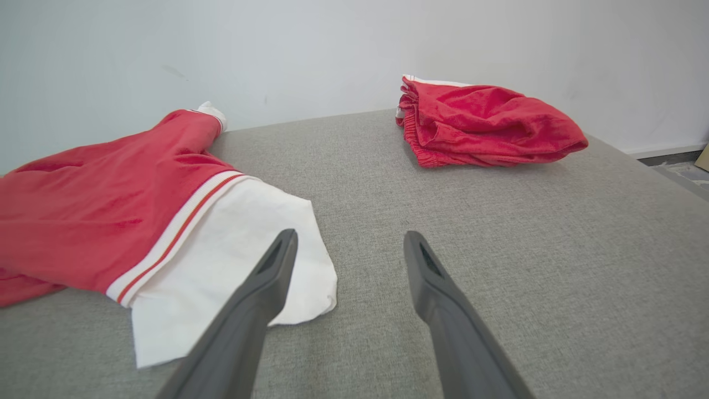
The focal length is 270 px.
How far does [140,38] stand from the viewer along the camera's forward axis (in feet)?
1.573

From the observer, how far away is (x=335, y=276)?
172 mm

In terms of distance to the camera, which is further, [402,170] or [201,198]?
[402,170]

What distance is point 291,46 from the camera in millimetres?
519

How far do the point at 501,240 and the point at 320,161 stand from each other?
180mm

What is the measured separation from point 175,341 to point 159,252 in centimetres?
5.6

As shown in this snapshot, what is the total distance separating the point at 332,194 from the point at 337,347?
0.405 feet

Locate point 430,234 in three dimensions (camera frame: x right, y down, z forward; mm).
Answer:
(55, 25, 196)

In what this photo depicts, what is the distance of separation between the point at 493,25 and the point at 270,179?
0.565 m

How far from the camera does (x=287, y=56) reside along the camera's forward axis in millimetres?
528

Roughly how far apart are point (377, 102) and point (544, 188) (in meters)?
0.440

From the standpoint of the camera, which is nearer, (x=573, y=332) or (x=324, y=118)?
(x=573, y=332)

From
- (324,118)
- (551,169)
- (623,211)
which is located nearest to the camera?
(623,211)

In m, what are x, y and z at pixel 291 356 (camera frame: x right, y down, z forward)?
(-0.033, 0.084, 0.146)

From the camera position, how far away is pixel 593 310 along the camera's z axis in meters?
0.150

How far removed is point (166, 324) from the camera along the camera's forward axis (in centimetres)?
15.5

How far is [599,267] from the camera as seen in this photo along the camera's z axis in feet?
0.555

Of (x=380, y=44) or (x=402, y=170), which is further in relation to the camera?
(x=380, y=44)

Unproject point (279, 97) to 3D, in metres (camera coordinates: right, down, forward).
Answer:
(-0.155, -0.214, 0.572)

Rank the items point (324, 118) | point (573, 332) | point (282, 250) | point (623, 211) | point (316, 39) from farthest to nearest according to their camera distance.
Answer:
point (316, 39)
point (324, 118)
point (623, 211)
point (573, 332)
point (282, 250)

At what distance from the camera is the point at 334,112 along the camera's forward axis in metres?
0.601

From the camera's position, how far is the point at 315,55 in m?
0.533

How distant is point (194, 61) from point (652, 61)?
105.7cm
